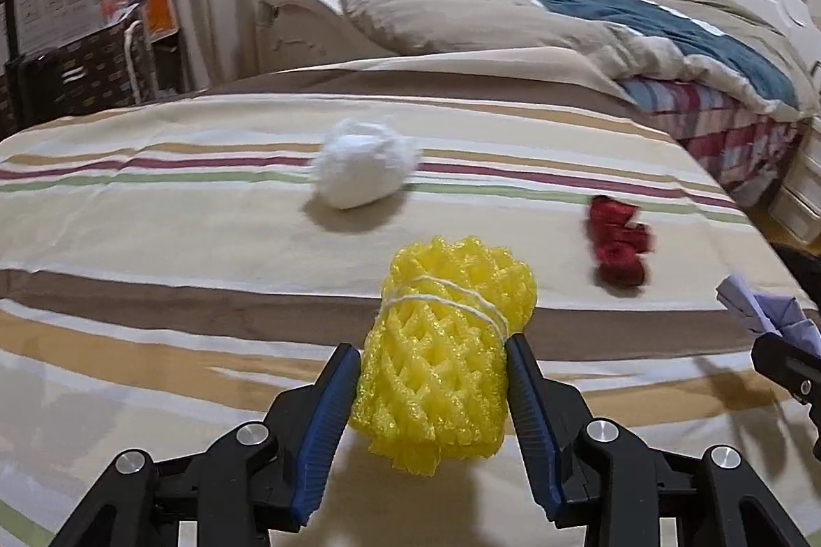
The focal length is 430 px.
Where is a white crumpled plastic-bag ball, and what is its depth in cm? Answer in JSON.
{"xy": [360, 164], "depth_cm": 21.9}
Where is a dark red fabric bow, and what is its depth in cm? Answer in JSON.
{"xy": [619, 244], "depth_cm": 21.3}
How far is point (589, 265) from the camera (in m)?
0.22
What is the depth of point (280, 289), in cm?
19.4
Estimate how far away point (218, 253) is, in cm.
20.8
